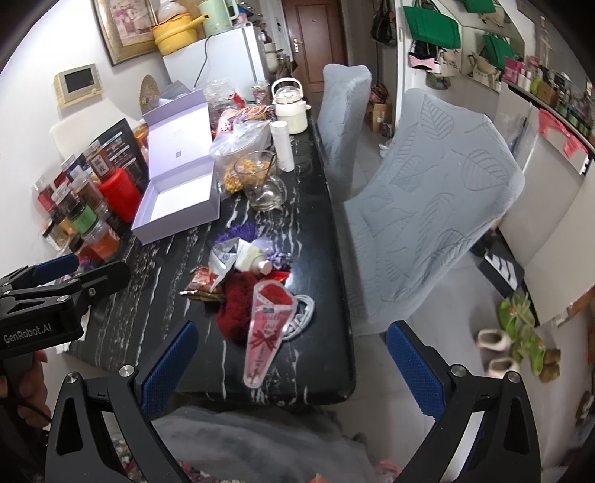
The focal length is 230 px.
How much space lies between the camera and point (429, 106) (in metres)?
0.404

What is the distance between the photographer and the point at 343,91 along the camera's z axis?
696 millimetres

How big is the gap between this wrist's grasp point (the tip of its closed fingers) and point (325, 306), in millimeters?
225

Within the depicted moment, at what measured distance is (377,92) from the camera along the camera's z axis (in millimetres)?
1902

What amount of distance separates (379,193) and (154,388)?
0.681 metres

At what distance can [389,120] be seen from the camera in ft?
6.332

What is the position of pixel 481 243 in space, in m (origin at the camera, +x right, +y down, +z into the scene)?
(1.149, -0.066, 1.050)

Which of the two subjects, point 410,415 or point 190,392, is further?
point 410,415

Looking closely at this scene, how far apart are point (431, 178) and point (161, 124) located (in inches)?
31.83

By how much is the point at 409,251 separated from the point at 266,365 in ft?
1.285

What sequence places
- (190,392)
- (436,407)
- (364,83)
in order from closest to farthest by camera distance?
(436,407) → (190,392) → (364,83)

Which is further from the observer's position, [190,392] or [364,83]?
[364,83]

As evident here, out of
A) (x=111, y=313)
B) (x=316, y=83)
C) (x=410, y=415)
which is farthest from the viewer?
(x=316, y=83)

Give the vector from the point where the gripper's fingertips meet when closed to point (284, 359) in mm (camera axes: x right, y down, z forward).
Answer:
(-12, 113, 174)

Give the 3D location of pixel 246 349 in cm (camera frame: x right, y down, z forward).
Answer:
(-6.9, 14.3, 31.9)

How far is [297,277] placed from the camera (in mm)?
380

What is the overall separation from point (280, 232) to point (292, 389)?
0.285 metres

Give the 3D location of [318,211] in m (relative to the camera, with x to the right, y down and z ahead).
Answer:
(0.052, -0.086, 0.463)

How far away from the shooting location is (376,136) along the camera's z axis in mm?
2039

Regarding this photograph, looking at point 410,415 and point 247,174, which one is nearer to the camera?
point 247,174

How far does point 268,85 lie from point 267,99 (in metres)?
0.070

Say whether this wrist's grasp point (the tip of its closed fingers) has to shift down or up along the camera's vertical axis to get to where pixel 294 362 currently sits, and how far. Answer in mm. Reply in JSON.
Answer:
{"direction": "down", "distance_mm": 117}

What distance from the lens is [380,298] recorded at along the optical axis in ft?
1.808

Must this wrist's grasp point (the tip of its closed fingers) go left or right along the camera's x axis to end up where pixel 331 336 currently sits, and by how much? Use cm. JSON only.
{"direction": "right", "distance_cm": 5.6}

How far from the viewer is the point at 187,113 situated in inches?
23.04

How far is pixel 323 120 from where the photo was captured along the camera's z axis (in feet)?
2.754

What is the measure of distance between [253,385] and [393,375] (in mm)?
829
